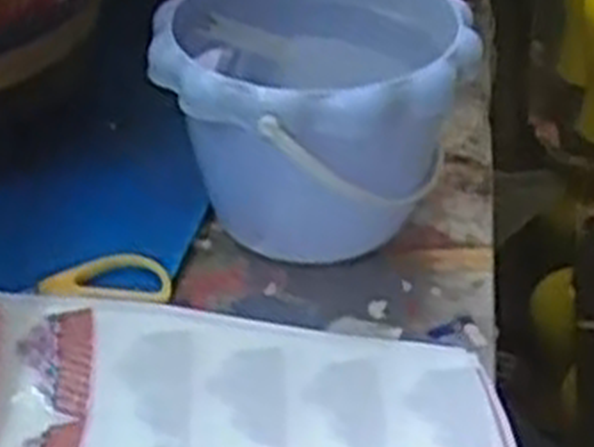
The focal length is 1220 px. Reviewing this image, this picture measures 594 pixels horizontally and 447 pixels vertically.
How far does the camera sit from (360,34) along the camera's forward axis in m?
0.67

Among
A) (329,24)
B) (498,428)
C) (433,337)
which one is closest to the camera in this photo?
(498,428)

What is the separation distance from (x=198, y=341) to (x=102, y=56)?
24.1 centimetres

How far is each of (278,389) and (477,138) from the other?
24.6cm

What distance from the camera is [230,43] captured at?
2.173ft

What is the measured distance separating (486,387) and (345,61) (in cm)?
21.2

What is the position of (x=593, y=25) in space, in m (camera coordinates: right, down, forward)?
(0.296, -0.197, 1.224)

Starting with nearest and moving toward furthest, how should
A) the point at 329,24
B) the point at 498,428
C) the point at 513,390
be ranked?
the point at 498,428, the point at 329,24, the point at 513,390

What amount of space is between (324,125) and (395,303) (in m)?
0.11

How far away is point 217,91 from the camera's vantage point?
0.55 meters

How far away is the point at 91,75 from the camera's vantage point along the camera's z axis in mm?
731

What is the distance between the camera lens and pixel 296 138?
0.54 meters

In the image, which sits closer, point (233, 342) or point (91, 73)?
point (233, 342)

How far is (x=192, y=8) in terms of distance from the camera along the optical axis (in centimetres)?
62.6

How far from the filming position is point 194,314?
1.877 feet

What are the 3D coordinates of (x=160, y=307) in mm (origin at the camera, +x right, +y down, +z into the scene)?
(-64, 39, 574)

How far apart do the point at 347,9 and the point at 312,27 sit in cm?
2.2

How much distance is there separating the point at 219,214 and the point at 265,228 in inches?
1.44

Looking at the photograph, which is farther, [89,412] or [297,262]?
[297,262]

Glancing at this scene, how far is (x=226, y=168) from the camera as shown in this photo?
0.59 m

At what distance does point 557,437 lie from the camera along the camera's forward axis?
120.2cm

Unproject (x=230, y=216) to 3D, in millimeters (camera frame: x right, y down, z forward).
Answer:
(-34, -4, 628)
